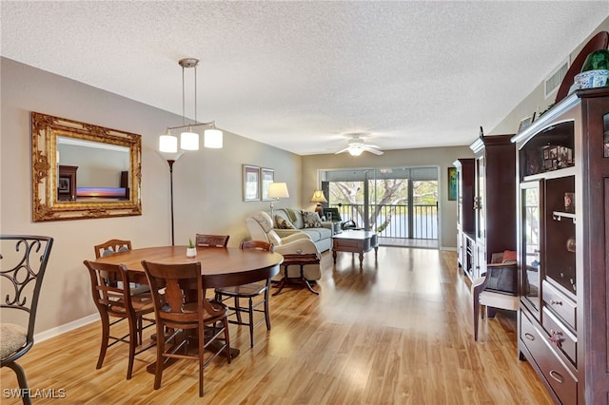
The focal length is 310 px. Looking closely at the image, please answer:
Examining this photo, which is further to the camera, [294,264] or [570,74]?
[294,264]

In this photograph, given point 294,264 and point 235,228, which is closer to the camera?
point 294,264

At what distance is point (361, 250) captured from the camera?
5.33 meters

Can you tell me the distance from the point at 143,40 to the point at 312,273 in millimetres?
3270

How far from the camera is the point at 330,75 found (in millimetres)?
2945

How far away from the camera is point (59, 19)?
2.01 m

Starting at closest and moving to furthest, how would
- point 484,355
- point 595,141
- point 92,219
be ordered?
point 595,141 < point 484,355 < point 92,219

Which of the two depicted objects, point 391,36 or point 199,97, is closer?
point 391,36

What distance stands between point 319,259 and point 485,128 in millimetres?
3718

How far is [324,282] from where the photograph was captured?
4.59 metres

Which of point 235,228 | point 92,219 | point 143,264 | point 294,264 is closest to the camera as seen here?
point 143,264

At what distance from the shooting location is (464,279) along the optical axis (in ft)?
15.4

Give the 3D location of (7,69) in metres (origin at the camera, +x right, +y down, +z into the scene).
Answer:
(-2.43, -1.09, 2.56)

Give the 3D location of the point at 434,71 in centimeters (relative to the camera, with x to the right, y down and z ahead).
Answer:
(120, -120, 288)

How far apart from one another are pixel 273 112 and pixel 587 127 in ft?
11.2

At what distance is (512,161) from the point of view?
10.7ft

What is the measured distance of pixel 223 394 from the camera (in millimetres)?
2008

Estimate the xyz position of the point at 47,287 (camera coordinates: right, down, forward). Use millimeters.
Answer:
(-2334, 772, 2838)

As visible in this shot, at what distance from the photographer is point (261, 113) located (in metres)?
4.28

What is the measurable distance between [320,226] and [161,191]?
12.7ft

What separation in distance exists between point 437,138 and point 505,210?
328 centimetres

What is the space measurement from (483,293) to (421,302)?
0.94 metres

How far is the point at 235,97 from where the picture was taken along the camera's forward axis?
360 cm
